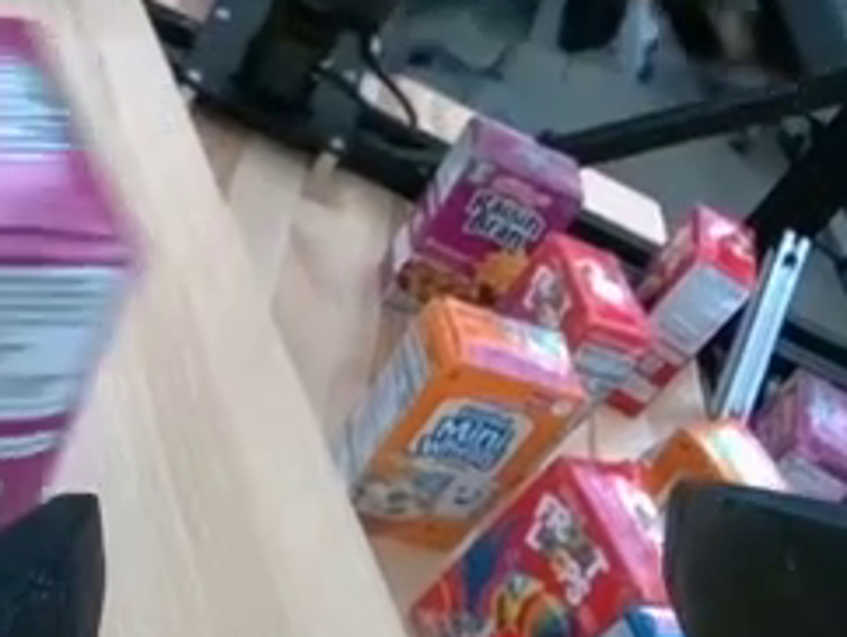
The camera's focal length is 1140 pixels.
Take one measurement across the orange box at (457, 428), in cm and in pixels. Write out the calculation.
Actual size: about 12.4 cm
Endpoints: (388, 532), (526, 326)
Size in the image = sqrt((526 - 388)^2 + (532 - 326)^2) = 248 px
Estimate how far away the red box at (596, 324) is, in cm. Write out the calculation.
Actual size: about 7.9 cm
Endpoints: (531, 261), (639, 365)
Size in the image = sqrt((639 - 531)^2 + (365 - 261)^2) = 150 px
Depth = focal length * actual size / size in the image = 1140 * 7.9 / 150 = 60.0 cm
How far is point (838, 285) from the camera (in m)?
3.468
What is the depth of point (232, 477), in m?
0.345
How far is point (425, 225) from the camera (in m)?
0.697
